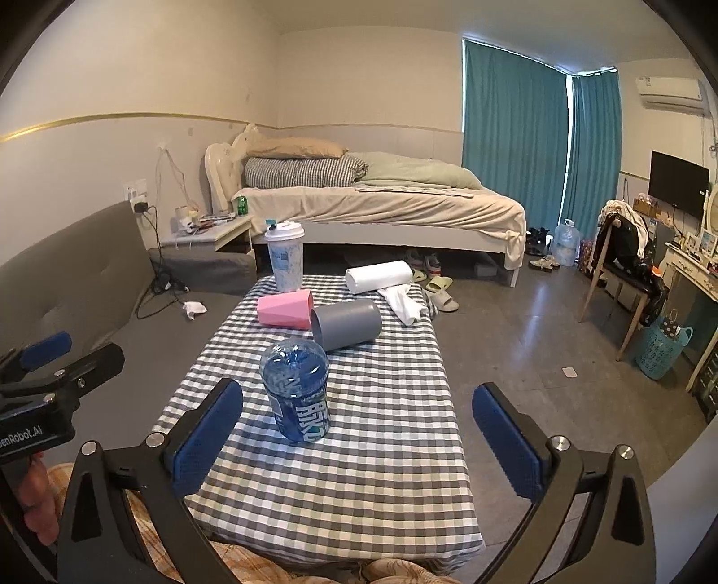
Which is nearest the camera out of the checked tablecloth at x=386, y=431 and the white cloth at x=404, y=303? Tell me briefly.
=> Should be the checked tablecloth.
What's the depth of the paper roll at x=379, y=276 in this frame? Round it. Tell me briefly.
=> Somewhere near 60 cm.
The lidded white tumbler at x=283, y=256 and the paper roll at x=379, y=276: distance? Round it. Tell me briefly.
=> Straight line: 21 cm.
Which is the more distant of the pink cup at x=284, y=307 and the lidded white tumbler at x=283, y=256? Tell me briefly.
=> The lidded white tumbler is more distant.
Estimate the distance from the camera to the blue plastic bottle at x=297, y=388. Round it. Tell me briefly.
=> 25 cm, roughly.
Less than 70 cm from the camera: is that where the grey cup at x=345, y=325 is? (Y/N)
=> Y
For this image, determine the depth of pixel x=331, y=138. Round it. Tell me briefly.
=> Somewhere near 270 cm.
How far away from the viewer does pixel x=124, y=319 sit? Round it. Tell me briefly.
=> I'd say 81 cm.
